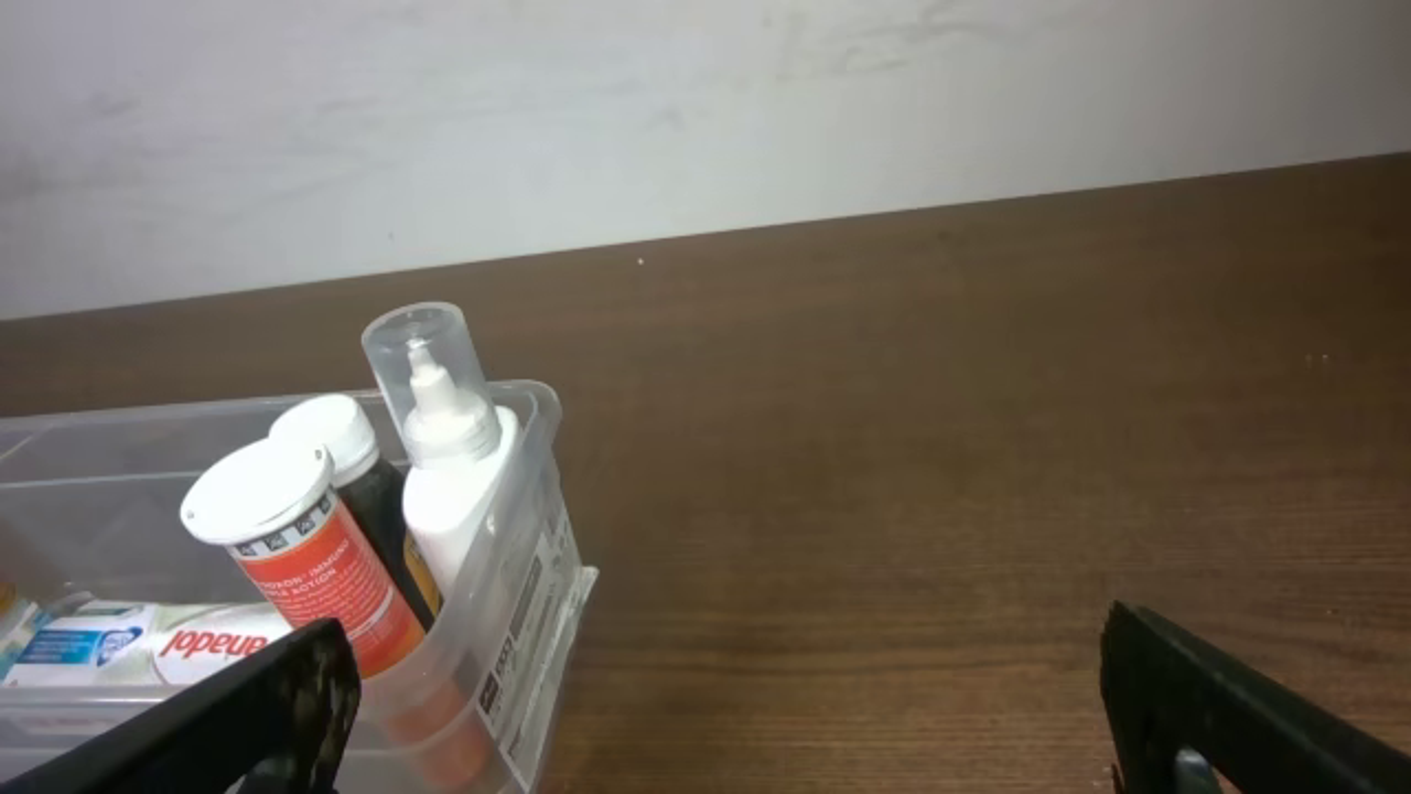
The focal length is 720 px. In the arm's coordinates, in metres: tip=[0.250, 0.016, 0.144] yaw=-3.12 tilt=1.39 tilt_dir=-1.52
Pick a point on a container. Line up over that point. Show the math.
Container: at (100, 470)
Going straight down, the gripper lands: below the picture
Gap right in the picture ≈ -0.280 m
Gap up in the picture ≈ 0.174 m
Picture right, in the arm's axes = (cos(yaw), sin(yaw)) = (cos(-3.12), sin(-3.12)) = (-1.000, -0.022)
Picture up, in the arm's axes = (-sin(yaw), cos(yaw)) = (0.022, -1.000)
Move = gap right · picture right + gap up · picture up = -0.280 · (-1.000, -0.022) + 0.174 · (0.022, -1.000) = (0.284, -0.168) m
New position = tip + move = (0.250, 0.016) + (0.284, -0.168) = (0.534, -0.152) m
Length of the move = √(0.284² + (-0.168)²) = 0.330 m
Lined up already (within 0.02 m)? 0.330 ≥ 0.02, so no
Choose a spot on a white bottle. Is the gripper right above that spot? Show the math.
White bottle: at (457, 431)
Going straight down, the gripper lands: below the picture
Gap right in the picture ≈ -0.080 m
Gap up in the picture ≈ 0.109 m
Picture right, in the arm's axes = (cos(yaw), sin(yaw)) = (cos(-3.12), sin(-3.12)) = (-1.000, -0.022)
Picture up, in the arm's axes = (-sin(yaw), cos(yaw)) = (0.022, -1.000)
Move = gap right · picture right + gap up · picture up = -0.080 · (-1.000, -0.022) + 0.109 · (0.022, -1.000) = (0.082, -0.107) m
New position = tip + move = (0.250, 0.016) + (0.082, -0.107) = (0.332, -0.091) m
Length of the move = √(0.082² + (-0.107)²) = 0.135 m
Lined up (within 0.02 m)? 0.135 ≥ 0.02, so no
